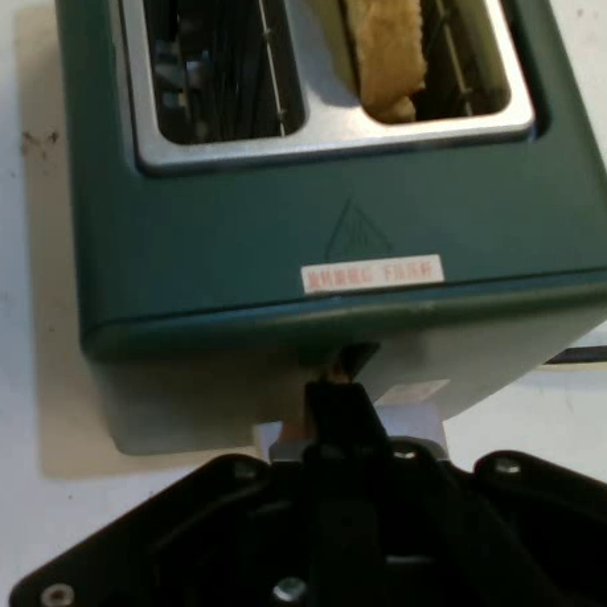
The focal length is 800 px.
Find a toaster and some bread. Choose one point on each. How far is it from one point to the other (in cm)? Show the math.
Toaster: at (299, 237), depth ≈ 17.6 cm
Bread: at (389, 39), depth ≈ 18.1 cm
Offset across the image ≈ 4.9 cm
Depth offset = 18.1 - 17.6 = 0.5 cm
Total distance = √(offset across the image² + depth offset²) = √(4.9² + 0.5²) = 4.9 cm
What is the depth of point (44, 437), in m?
0.33
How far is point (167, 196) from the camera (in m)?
0.18
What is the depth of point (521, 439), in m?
0.33
